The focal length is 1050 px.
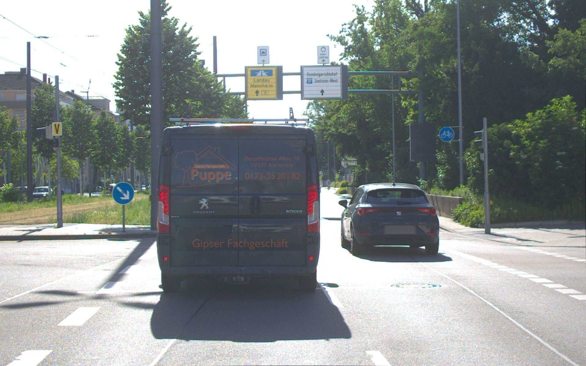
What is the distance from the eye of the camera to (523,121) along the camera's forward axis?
37561 millimetres

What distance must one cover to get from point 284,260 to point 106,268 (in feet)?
17.9

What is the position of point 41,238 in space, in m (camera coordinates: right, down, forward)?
(-5.92, 1.41, 24.83)

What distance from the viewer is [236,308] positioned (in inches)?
469

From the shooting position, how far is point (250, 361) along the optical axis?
341 inches

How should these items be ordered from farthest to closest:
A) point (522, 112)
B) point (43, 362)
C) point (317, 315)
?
point (522, 112)
point (317, 315)
point (43, 362)

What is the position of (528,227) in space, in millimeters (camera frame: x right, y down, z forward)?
(7489, 1510, 32969)

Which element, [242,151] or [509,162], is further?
[509,162]

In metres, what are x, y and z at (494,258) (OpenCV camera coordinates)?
(3.81, 1.47, 19.56)

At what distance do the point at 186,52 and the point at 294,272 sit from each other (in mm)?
24941

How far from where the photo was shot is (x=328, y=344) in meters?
9.52

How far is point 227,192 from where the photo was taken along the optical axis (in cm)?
1247

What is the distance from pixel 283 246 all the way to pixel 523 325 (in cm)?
317

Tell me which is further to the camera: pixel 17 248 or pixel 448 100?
pixel 448 100

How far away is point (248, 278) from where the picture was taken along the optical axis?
12.4 meters

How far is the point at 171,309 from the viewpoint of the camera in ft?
38.5

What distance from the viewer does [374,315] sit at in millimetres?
11328

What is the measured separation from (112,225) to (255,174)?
19619 mm

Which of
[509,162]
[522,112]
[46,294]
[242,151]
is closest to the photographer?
[242,151]

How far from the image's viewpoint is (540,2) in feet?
169

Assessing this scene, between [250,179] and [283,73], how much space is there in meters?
40.1

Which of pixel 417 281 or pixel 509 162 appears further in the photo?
pixel 509 162

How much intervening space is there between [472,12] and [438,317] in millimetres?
38376
